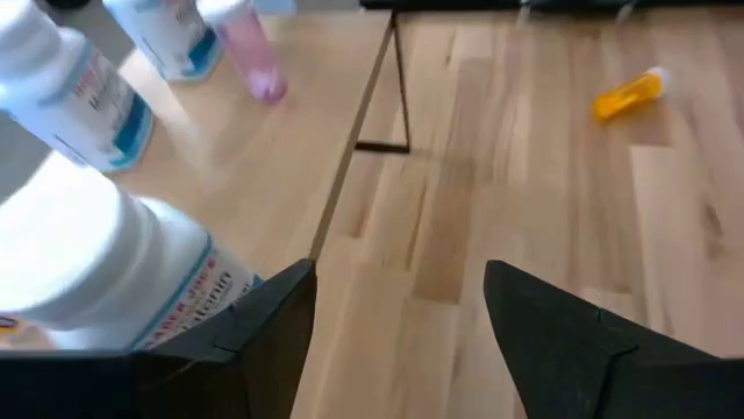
Query: What's the vertical misalignment between the gripper heading and the thin black shelf leg near [403, 99], seen in the wrist cam (cm)? Roughly is fine. Write numbers in words.
Result: up by three centimetres
Query: What's the left-right separation from the fingertips to the white bottle near [94, 256] (cm)? Roughly is fine. Write numbers in words.
Result: left by ten centimetres
Query: Would the hand remain short of the thin black shelf leg near [403, 99] following a 16 centimetres forward move along its axis? Return a boolean.
Result: true
